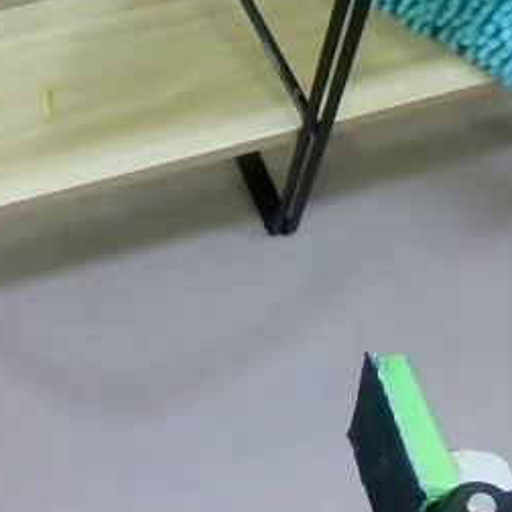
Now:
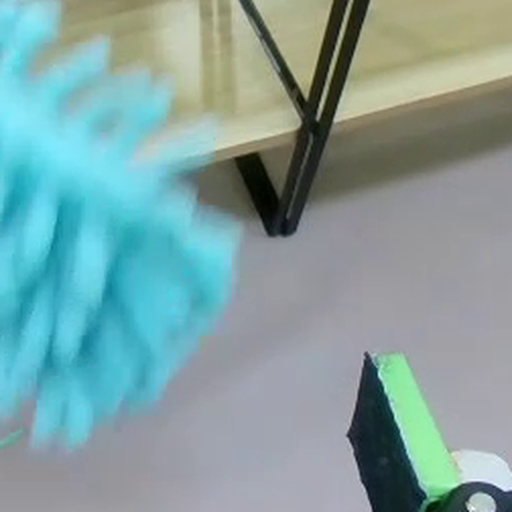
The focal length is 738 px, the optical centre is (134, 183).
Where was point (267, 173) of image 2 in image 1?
[268, 172]
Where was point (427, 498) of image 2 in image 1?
on the gripper
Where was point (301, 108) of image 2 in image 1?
[302, 107]
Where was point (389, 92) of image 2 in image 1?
[390, 91]
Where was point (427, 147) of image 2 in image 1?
[428, 146]
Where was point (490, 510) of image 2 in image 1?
on the gripper
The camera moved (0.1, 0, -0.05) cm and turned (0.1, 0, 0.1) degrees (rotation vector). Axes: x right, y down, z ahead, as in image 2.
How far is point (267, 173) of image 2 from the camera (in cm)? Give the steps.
Match in image 1: (268, 172)
Lens distortion: small
With the camera's turn undone = (268, 172) rotated by (-0.1, 0, -0.1) degrees = (268, 173)
Parallax in x = 268 - 267 = 1 px, too small to triangulate
Depth: about 66.1 cm
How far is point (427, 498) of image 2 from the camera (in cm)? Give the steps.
Match in image 1: it moves with the camera, so can't triangulate
Depth: about 9.6 cm
